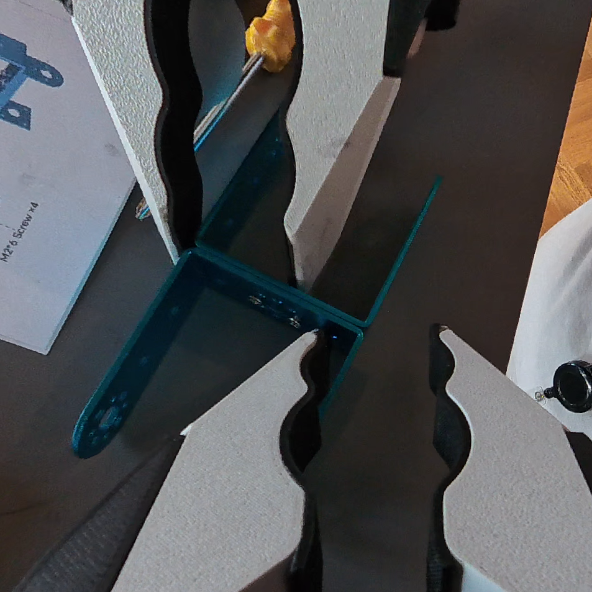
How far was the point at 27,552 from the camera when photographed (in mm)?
146

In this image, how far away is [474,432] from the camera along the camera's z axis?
8.6 cm

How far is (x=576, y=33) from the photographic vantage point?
221 mm

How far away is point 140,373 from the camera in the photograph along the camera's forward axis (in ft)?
0.512

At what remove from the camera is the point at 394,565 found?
14.2 centimetres

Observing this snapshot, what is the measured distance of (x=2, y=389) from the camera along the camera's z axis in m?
0.164

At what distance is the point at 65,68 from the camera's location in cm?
20.1

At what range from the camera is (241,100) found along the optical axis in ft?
0.665

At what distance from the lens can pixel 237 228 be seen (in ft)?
0.593
